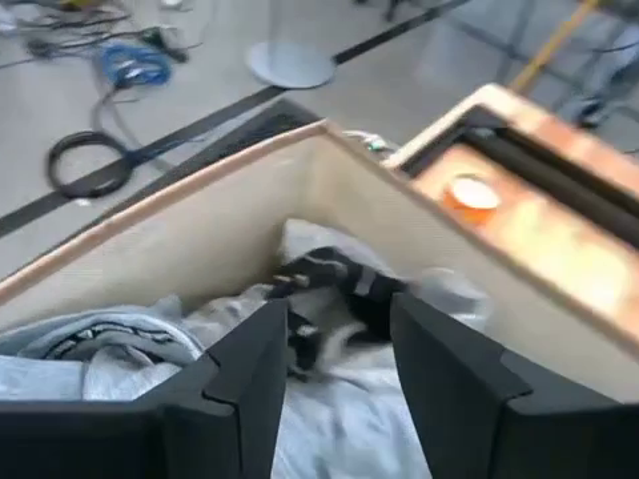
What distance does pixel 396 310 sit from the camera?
10.1 cm

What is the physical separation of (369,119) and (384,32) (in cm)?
75.8

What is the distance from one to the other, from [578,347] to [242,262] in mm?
207

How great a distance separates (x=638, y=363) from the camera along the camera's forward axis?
0.707ft

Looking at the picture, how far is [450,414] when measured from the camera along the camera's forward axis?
0.07 metres

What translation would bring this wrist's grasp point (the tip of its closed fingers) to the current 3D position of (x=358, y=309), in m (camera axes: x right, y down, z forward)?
(0.017, 0.019, 0.131)

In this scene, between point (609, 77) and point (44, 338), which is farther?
point (609, 77)

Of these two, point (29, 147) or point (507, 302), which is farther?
point (29, 147)

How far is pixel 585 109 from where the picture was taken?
2.06 meters

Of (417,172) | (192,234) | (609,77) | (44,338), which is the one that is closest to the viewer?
(44,338)

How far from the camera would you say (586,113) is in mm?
2034

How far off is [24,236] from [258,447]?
4.823ft

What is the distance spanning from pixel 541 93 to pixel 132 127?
73.93 inches

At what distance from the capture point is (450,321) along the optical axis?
8.8 cm

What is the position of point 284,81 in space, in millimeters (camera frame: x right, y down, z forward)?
(-154, -681, 1861)

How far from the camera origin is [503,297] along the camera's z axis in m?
0.25

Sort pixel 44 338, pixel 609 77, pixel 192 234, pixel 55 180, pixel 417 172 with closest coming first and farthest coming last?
pixel 44 338 < pixel 192 234 < pixel 417 172 < pixel 55 180 < pixel 609 77

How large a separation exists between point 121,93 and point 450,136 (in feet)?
5.11

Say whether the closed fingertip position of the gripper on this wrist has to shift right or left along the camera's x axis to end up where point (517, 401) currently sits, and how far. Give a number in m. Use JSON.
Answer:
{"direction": "right", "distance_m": 0.022}

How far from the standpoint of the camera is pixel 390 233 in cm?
28.1

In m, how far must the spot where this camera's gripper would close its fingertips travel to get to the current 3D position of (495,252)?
0.16

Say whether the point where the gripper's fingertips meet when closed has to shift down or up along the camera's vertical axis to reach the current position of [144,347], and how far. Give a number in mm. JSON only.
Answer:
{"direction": "down", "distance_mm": 35}

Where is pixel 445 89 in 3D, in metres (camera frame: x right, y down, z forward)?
(0.589, -0.705, 2.061)

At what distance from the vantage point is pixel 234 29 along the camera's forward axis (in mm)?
2126

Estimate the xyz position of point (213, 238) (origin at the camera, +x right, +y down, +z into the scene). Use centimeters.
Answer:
(-6.5, 0.0, 26.3)

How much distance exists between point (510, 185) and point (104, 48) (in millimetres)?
1957

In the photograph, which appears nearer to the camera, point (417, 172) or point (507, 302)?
point (507, 302)
